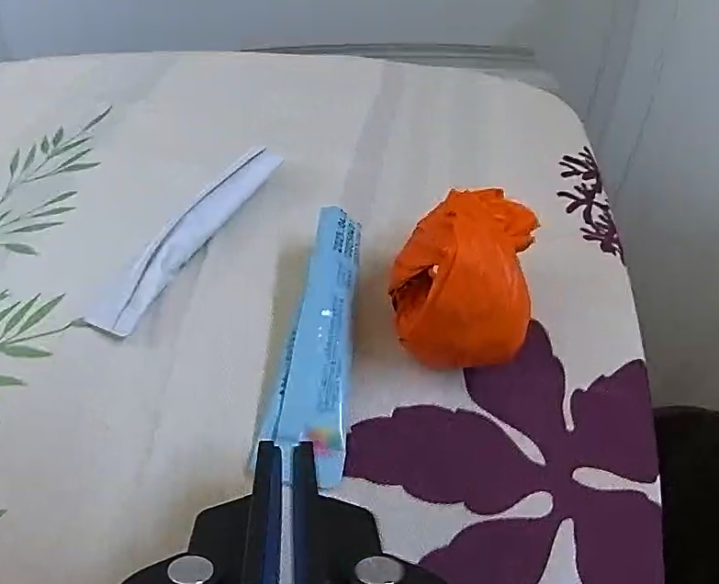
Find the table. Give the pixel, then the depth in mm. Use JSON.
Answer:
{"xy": [100, 114], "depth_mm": 264}

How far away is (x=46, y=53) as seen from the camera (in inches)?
19.85

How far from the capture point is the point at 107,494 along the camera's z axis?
13.0cm

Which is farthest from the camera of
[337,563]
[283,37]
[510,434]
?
[283,37]

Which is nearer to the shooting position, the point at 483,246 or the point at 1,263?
the point at 483,246

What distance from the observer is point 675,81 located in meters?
0.522

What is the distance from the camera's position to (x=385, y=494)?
0.136 m

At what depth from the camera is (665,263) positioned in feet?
1.947

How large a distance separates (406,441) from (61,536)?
0.095 m

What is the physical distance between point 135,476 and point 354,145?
0.165 m

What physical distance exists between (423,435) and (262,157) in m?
0.123

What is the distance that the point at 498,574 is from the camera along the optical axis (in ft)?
0.398

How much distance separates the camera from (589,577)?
12.1 centimetres

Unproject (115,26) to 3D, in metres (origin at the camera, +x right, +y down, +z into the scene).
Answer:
(-0.243, -0.280, 0.500)

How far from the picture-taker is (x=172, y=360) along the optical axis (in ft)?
0.528

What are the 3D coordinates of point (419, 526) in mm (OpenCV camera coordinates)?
(16, 57, 130)

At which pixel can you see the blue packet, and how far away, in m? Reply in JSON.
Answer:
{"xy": [321, 325], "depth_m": 0.155}

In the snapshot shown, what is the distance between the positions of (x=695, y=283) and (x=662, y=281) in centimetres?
6.2

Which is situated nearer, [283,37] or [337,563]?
[337,563]
